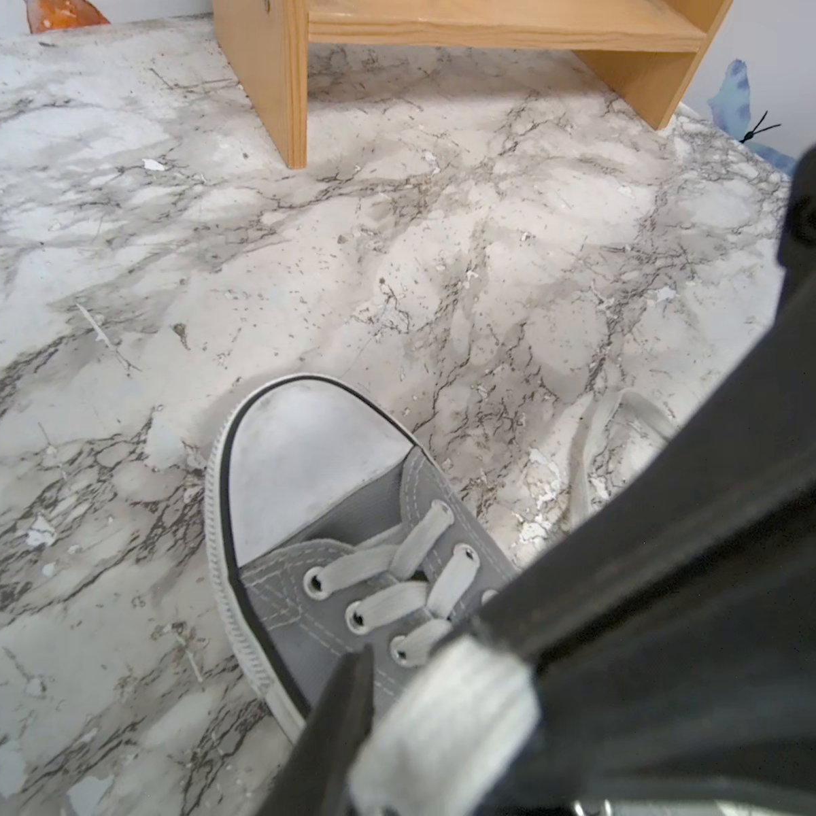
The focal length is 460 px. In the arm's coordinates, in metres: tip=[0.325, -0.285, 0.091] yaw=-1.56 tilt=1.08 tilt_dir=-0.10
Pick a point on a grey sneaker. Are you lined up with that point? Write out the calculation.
Grey sneaker: at (350, 553)
Going straight down, the gripper lands at: (413, 675)
Error right in the image ≈ -0.012 m
Error up in the image ≈ 0.035 m
Image right, in the arm's axes = (cos(yaw), sin(yaw)) = (cos(-1.56), sin(-1.56)) = (0.011, -1.000)
Image up, in the arm's axes = (-sin(yaw), cos(yaw)) = (1.000, 0.011)
Move = error right × image right + error up × image up = -0.012 × (0.011, -1.000) + 0.035 × (1.000, 0.011) = (0.035, 0.012) m
Target = tip + move = (0.325, -0.285) + (0.035, 0.012) = (0.360, -0.273) m
Distance to move = √(0.035² + 0.012²) = 0.037 m
Lined up (within 0.02 m)? 0.037 ≥ 0.02, so no
